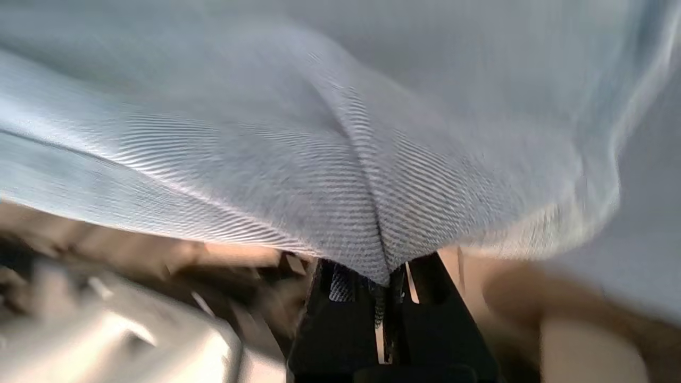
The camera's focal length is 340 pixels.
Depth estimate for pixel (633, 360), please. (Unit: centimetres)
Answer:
About 87 centimetres from the camera.
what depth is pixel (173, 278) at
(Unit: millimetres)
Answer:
It's 495 millimetres away.
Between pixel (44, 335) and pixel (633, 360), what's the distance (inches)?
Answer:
Roughly 48 inches in a straight line.
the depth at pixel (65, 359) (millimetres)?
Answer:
389 millimetres, roughly.
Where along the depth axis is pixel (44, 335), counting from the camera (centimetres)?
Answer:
Its depth is about 42 centimetres.
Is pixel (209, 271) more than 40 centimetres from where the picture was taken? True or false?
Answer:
True
